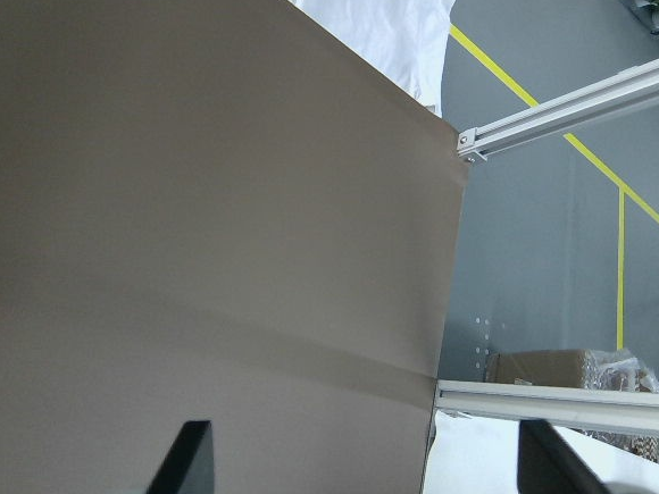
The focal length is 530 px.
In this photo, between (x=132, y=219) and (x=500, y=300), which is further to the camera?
(x=500, y=300)

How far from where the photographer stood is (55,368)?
34.9 centimetres

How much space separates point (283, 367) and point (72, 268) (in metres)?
0.189

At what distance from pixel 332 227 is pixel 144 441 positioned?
0.842 feet

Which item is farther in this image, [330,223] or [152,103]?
[330,223]

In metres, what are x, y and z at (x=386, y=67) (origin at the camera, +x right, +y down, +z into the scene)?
(0.077, -0.242, 0.704)

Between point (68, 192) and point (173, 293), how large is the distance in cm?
10.6

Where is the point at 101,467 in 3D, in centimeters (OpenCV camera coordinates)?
(-15.4, 14.9, 35.5)

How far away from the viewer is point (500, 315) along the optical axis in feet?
5.614

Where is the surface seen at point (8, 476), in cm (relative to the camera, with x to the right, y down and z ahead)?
(-19.7, 14.1, 32.2)

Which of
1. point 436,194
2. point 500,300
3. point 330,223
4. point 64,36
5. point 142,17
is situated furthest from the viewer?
point 500,300

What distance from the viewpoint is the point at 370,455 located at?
0.496 metres

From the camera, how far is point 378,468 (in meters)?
0.499

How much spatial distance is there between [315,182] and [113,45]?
216 mm

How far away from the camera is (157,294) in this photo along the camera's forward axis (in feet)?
1.321

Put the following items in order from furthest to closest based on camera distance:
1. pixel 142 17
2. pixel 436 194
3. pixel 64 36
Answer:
pixel 436 194 > pixel 142 17 > pixel 64 36

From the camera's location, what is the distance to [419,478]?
531 mm

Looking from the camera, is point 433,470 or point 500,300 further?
point 500,300

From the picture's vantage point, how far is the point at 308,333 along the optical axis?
1.576ft

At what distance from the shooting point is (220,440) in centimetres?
41.0

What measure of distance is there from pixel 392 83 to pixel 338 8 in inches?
4.97

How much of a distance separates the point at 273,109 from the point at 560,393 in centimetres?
37.8

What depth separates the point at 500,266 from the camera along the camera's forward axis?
5.833 feet
